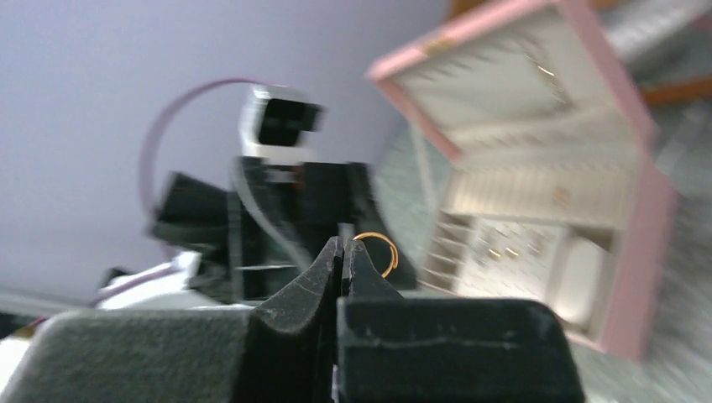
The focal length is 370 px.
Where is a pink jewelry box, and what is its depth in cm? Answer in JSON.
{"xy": [512, 88], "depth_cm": 35.3}
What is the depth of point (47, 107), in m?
0.58
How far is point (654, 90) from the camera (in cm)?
39.3
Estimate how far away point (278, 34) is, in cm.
67.2
